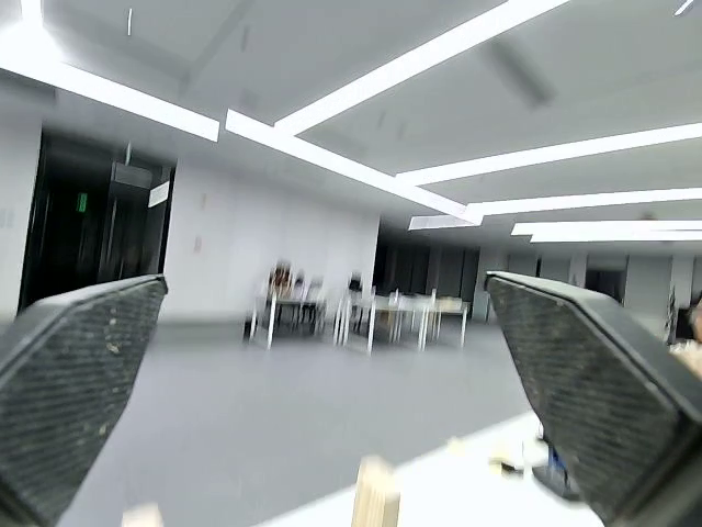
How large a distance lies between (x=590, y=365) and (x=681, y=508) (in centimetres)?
2.2

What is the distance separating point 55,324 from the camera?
0.055m

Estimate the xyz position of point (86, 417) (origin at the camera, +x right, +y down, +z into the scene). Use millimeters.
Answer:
(-50, 26, 63)

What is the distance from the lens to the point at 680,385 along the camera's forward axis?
4.7 cm

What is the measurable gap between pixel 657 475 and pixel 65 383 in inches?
3.73

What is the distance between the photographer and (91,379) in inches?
2.52

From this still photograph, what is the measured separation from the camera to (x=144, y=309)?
0.085m

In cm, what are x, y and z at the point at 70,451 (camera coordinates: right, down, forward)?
(-4.9, 3.1, 5.9)

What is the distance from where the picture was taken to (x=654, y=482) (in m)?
0.048

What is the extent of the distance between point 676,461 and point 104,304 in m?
0.100

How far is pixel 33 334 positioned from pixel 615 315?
98 mm

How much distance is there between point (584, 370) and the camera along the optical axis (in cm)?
6.0

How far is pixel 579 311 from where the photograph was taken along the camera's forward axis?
0.202ft

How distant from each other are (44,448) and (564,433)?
9.2 centimetres

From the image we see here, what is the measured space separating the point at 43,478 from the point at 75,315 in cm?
2.7

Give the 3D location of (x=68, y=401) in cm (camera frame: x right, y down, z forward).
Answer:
(-4.9, 2.1, 5.8)

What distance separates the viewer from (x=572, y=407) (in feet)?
0.207

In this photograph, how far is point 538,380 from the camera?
7.3cm
